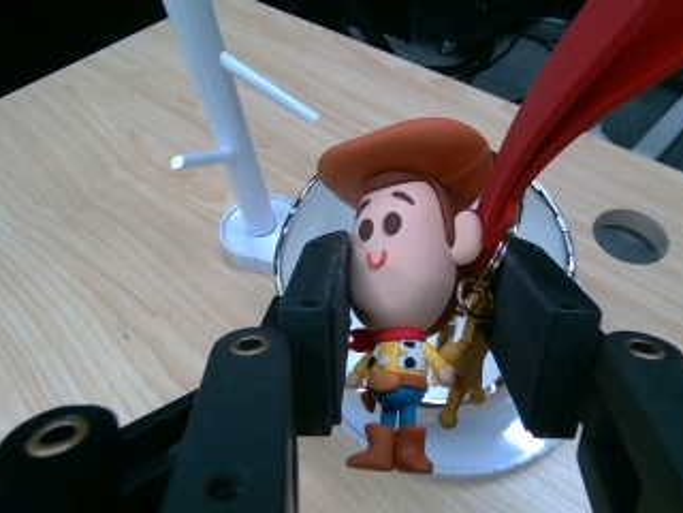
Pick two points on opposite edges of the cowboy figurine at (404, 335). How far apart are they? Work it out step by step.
Actual span ≈ 6.5 cm
Edge pixels: (404, 122), (404, 471)
Span in pixels = 471 - 122 = 349 px
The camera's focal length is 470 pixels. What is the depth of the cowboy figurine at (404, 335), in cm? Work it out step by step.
Depth = focal length · actual span / span in pixels = 470 · 6.5 / 349 = 8.8 cm
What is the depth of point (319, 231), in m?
0.238
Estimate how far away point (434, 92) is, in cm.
42.7
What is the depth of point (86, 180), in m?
0.376
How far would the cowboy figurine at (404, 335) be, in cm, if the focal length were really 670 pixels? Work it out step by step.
Depth = focal length · actual span / span in pixels = 670 · 6.5 / 349 = 12.5 cm
